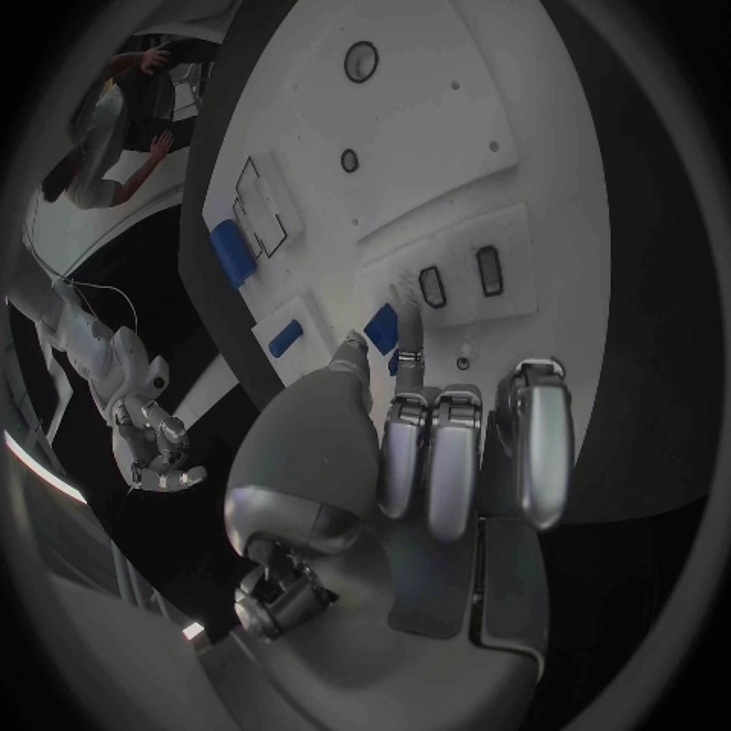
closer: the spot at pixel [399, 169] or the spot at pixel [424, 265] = the spot at pixel [399, 169]
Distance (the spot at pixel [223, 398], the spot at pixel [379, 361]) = 163.5 cm
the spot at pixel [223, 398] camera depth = 136.6 cm
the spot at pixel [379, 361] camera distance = 20.8 cm
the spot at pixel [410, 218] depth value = 11.8 cm
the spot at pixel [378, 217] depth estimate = 11.9 cm
